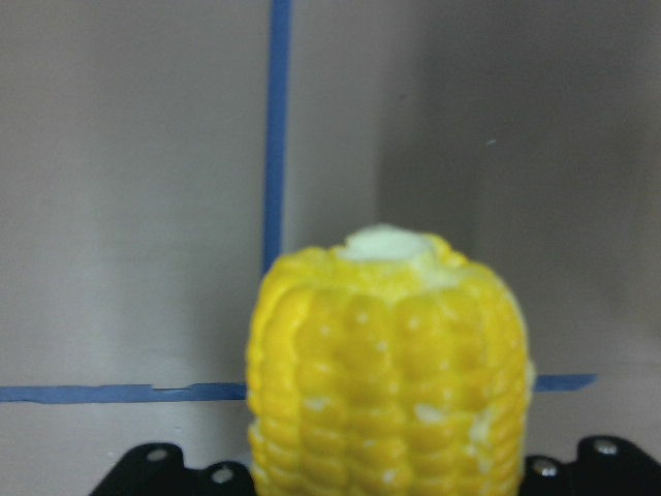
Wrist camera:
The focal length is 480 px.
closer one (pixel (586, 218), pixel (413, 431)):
Pixel (413, 431)
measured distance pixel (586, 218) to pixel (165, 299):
25.6 cm
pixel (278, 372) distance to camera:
10.1 cm
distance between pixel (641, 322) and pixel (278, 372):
28.9 cm
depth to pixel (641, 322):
30.2 cm
